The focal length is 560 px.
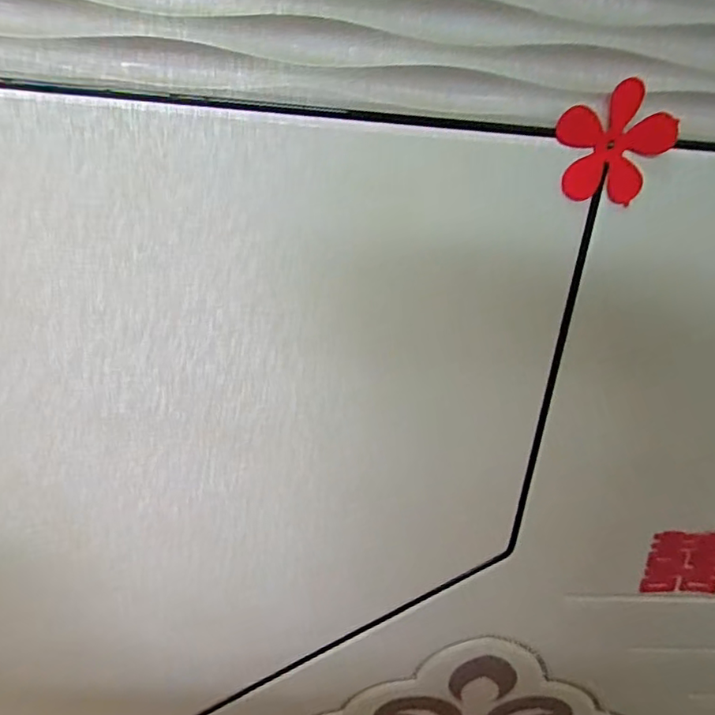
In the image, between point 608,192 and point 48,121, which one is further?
point 608,192

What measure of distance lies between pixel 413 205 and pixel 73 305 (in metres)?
0.162

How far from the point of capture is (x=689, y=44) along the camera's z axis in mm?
238

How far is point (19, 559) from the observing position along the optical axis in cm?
31.6

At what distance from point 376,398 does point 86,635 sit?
0.237m

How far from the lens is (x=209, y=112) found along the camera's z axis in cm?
23.3

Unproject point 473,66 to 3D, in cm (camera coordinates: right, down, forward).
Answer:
(4.9, -12.1, 23.5)

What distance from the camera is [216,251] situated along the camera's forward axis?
0.834 feet

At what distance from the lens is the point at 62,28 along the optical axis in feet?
0.715

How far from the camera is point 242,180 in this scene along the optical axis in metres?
0.243

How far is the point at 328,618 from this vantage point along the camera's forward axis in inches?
13.67

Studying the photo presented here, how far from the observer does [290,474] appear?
30.5cm

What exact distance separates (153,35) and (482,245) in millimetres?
164

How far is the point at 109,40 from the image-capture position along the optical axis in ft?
0.728

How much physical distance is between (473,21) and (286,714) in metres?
0.426

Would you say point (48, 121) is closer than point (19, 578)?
Yes

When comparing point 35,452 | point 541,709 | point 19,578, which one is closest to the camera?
point 35,452

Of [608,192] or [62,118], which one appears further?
[608,192]

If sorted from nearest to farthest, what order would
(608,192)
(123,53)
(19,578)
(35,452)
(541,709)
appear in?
(123,53) → (608,192) → (35,452) → (19,578) → (541,709)

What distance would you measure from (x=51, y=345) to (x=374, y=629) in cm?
25.5

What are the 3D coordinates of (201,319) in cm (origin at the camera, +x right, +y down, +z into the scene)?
(-7.4, -1.8, 26.7)

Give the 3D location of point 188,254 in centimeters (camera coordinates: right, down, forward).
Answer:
(-7.7, -4.7, 25.4)

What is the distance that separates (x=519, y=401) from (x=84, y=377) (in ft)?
0.725
